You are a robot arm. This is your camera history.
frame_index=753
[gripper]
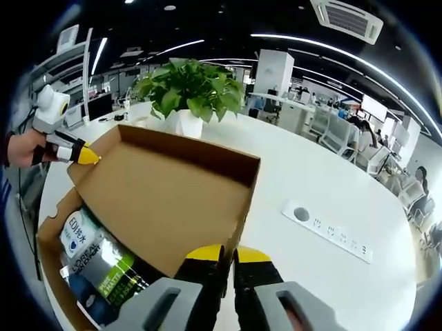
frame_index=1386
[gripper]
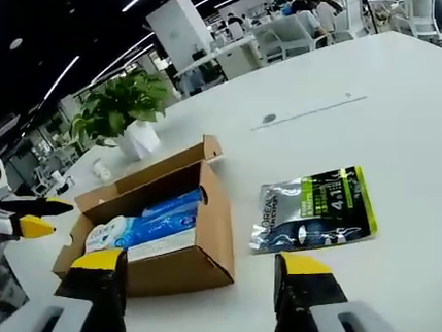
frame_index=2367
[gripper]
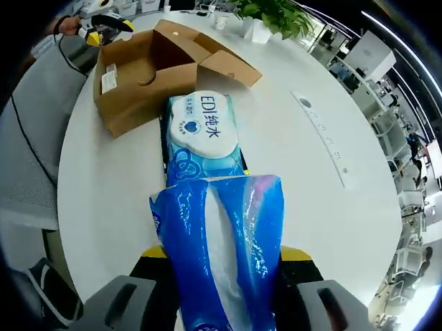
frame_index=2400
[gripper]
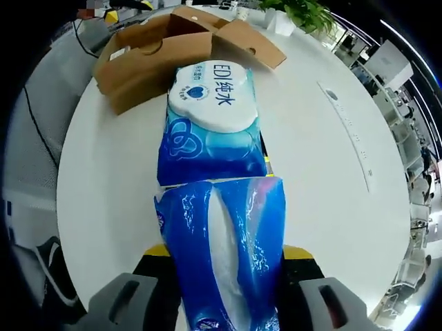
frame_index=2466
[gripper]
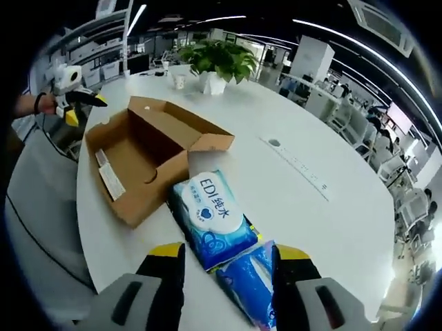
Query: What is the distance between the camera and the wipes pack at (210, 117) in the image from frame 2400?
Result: I'd estimate 9.9 centimetres.
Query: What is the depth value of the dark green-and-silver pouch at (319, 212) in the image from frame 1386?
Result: Its depth is about 25.5 centimetres.
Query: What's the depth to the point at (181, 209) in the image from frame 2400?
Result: It's roughly 7.9 centimetres from the lens.
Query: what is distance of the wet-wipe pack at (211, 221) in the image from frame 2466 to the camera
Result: Approximately 19.0 centimetres.
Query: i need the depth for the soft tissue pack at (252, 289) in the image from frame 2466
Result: 14.6 centimetres, roughly.
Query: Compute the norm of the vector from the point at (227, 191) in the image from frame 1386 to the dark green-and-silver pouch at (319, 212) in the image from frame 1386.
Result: Around 17.0 centimetres, point to point.
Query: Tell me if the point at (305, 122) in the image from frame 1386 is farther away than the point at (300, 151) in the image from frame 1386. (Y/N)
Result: Y.
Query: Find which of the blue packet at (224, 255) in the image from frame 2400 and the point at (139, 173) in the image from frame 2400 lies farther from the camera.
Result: It's the point at (139, 173) in the image from frame 2400.
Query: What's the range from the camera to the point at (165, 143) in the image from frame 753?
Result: Maybe 21.4 centimetres.
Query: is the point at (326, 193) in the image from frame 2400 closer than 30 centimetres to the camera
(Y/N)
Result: Y.
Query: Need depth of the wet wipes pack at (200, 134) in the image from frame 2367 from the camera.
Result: It's roughly 15.5 centimetres from the lens.
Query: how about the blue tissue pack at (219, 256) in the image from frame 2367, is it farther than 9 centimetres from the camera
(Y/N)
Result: N.
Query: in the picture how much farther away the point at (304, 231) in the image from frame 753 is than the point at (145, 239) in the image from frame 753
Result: Depth difference is 13.0 centimetres.
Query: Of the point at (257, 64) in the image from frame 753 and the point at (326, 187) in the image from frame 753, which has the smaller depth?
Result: the point at (326, 187) in the image from frame 753
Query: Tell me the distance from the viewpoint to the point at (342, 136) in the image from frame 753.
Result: It's roughly 151.4 centimetres from the lens.
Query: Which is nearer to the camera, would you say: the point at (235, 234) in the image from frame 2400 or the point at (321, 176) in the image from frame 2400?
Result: The point at (235, 234) in the image from frame 2400 is nearer the lens.
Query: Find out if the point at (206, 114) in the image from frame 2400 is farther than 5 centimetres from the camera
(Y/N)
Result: Y.
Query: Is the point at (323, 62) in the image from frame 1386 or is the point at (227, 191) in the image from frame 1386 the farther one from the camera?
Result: Looks like the point at (323, 62) in the image from frame 1386.
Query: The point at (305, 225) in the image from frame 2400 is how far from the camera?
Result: 15.6 centimetres or so.
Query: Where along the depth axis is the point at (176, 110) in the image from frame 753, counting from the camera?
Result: The camera is 40.0 centimetres from the point at (176, 110) in the image from frame 753.
